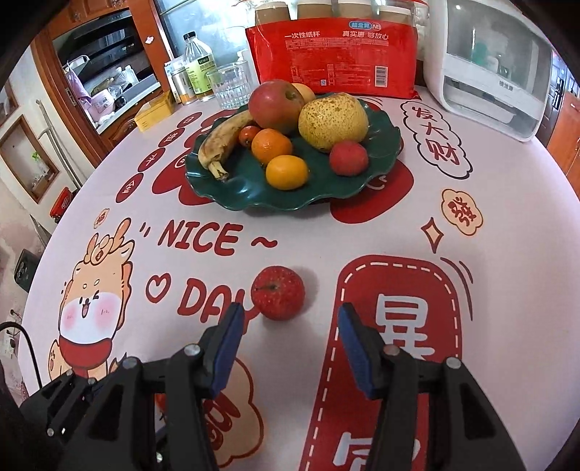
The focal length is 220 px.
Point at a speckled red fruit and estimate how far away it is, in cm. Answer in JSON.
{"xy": [278, 292], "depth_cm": 12.0}
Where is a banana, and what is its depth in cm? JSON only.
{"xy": [221, 140], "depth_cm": 20.6}
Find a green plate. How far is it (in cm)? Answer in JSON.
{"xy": [261, 195], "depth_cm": 18.0}
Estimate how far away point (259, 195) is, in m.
0.181
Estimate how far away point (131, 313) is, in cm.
15.4
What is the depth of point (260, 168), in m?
0.208
